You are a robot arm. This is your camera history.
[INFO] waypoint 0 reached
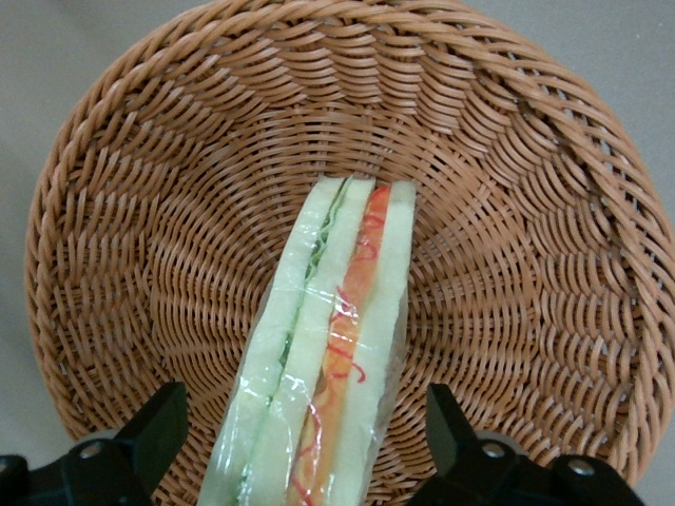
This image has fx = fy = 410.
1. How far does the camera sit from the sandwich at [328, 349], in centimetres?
13.9 cm
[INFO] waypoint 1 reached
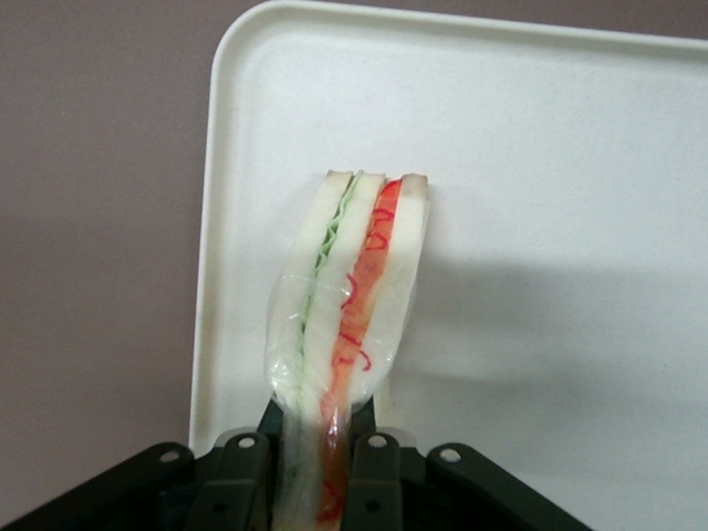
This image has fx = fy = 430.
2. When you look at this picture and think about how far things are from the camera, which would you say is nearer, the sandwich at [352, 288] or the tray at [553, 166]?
the sandwich
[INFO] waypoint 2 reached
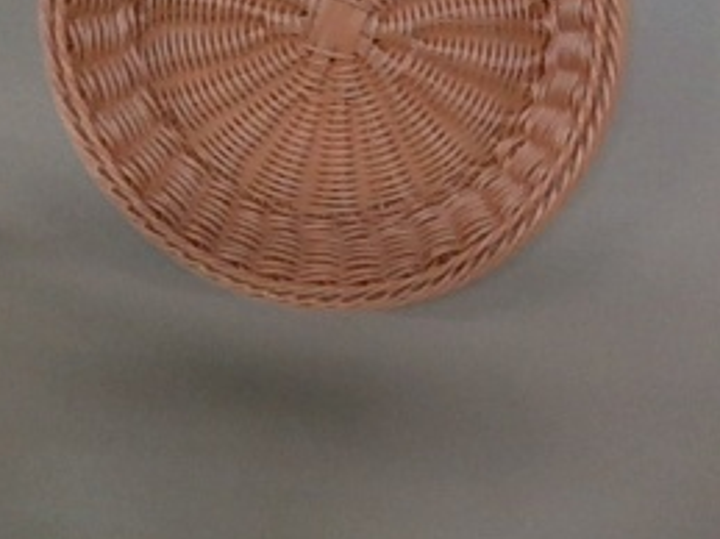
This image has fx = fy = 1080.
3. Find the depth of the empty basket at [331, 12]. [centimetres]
58.0 cm
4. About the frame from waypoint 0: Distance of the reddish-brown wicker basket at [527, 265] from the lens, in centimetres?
19.8 cm
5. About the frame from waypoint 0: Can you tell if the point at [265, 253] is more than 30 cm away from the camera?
no
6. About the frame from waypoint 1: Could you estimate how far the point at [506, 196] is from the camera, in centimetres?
19.7 cm
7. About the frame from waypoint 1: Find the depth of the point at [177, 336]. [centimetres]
22.9 cm
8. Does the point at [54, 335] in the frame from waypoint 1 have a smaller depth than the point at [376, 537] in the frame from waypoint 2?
yes
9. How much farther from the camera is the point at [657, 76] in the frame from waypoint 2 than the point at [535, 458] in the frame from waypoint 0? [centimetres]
38.9 cm
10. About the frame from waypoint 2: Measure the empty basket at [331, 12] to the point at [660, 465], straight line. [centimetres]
33.3 cm
